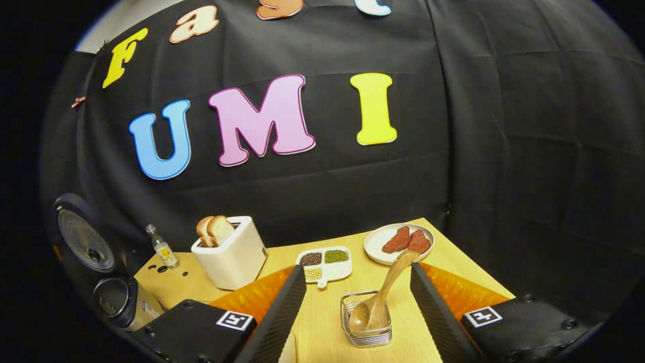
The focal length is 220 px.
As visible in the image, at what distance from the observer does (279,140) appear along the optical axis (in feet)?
2.361

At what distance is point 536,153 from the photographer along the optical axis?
1.660ft

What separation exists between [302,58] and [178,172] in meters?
0.657

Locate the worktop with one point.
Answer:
(328, 361)

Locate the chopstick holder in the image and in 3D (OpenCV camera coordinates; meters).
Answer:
(367,321), at (0.057, 0.246, 0.260)

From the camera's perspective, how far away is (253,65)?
0.637 meters

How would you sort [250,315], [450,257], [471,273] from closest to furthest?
[250,315]
[471,273]
[450,257]

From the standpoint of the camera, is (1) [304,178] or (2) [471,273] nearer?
(2) [471,273]

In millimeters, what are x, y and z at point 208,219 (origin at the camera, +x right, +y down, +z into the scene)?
(-302, 114, 501)

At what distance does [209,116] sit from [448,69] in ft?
3.401

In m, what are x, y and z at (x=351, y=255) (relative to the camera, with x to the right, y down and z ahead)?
(0.075, 0.237, 0.565)

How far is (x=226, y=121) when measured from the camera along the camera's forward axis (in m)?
0.671

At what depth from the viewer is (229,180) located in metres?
0.723

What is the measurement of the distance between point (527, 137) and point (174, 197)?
1.410 m

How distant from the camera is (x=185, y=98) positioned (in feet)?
2.027

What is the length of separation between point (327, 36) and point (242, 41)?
33.2 cm

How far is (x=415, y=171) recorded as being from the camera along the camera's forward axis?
830 mm

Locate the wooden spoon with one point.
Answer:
[381, 297]

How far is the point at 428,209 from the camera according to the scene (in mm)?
884

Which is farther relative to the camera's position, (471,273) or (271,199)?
(271,199)
